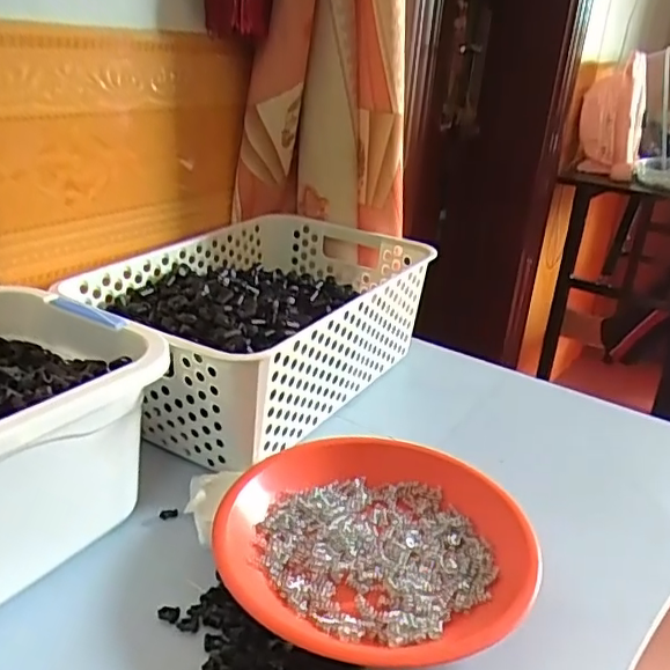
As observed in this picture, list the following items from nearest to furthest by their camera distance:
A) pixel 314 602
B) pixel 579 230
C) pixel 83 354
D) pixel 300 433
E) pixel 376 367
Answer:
pixel 314 602
pixel 83 354
pixel 300 433
pixel 376 367
pixel 579 230

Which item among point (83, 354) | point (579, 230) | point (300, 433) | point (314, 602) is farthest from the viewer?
point (579, 230)

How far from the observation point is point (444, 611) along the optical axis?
38.2 centimetres

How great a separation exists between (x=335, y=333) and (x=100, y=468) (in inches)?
7.73

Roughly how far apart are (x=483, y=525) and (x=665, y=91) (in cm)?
145.8

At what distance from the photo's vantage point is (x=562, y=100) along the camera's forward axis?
1370mm

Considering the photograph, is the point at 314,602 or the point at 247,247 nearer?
the point at 314,602

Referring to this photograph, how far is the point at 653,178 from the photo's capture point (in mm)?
1380

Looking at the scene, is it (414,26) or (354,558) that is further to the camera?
(414,26)

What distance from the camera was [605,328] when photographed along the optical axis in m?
1.701

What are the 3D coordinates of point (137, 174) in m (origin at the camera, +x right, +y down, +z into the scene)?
(-0.173, -0.141, 0.579)

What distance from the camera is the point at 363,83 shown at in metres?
0.638

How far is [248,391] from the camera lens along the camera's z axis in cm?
43.7

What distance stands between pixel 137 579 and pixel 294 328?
22.3 centimetres

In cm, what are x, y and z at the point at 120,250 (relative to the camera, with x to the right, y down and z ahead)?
(-18.9, -7.5, 58.4)

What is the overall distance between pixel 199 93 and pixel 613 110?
111.3 cm

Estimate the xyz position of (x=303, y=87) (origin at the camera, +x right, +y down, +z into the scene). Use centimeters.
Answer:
(-3.1, -24.6, 65.6)

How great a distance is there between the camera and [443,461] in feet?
1.584

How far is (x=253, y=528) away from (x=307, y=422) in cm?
11.7

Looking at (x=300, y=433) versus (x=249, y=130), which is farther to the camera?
(x=249, y=130)

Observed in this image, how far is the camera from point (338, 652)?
1.092ft

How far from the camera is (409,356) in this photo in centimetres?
65.3

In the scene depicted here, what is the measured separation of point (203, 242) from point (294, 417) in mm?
223
